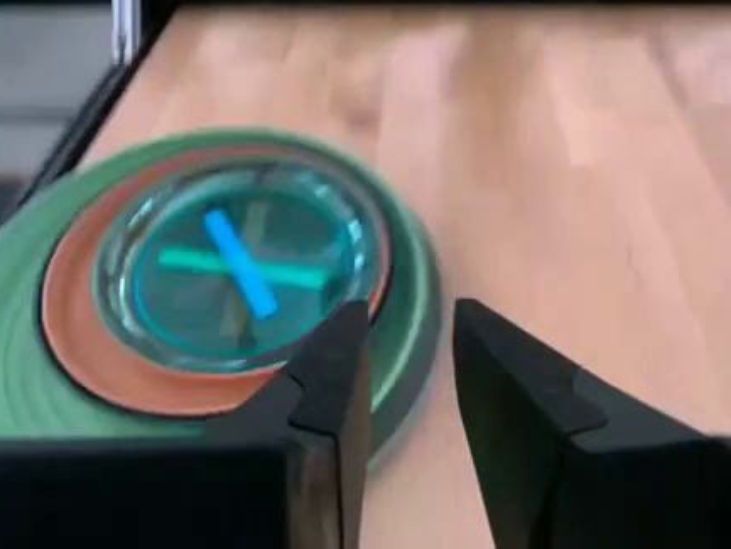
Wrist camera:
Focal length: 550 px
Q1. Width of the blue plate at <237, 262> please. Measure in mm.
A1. 158 millimetres

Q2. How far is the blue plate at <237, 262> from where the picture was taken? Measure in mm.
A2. 309 millimetres

